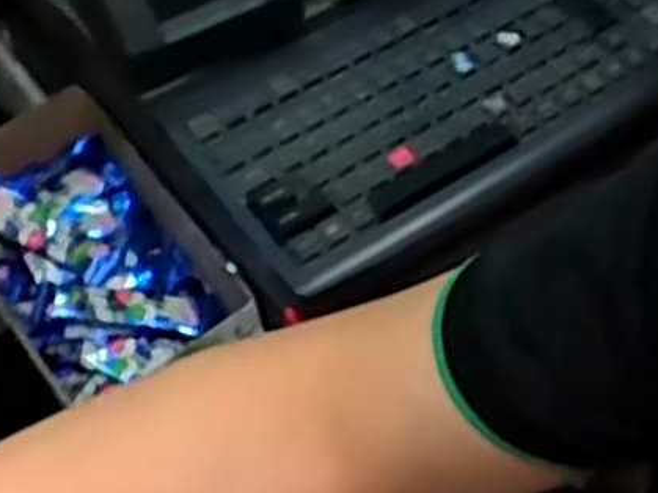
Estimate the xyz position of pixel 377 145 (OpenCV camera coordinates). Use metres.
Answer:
(0.029, -0.060, 0.689)

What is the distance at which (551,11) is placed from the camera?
753mm

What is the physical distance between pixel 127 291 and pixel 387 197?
0.187 meters

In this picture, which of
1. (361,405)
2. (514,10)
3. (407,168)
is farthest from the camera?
(514,10)

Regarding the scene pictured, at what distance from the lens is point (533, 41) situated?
0.737 metres

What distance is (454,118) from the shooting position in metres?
0.702

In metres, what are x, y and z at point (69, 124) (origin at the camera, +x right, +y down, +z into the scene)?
(-0.178, -0.084, 0.796)

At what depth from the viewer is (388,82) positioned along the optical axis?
717 millimetres

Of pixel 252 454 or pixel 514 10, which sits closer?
pixel 252 454

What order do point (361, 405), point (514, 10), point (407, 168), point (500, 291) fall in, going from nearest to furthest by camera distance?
point (500, 291) < point (361, 405) < point (407, 168) < point (514, 10)

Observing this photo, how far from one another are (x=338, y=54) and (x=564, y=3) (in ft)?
0.518

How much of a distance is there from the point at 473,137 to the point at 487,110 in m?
0.023

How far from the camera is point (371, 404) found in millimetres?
372

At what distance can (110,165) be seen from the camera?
802 millimetres

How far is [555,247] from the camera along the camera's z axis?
33.7cm

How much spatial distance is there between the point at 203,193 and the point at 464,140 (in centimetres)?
16.0

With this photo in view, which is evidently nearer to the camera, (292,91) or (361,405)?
(361,405)

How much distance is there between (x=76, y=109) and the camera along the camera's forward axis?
791mm

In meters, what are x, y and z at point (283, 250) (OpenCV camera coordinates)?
(-0.025, 0.002, 0.646)

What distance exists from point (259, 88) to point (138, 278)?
150 mm

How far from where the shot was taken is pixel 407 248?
665 mm

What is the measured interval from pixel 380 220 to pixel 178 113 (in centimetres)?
14.0

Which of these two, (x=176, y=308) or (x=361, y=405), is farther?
(x=176, y=308)
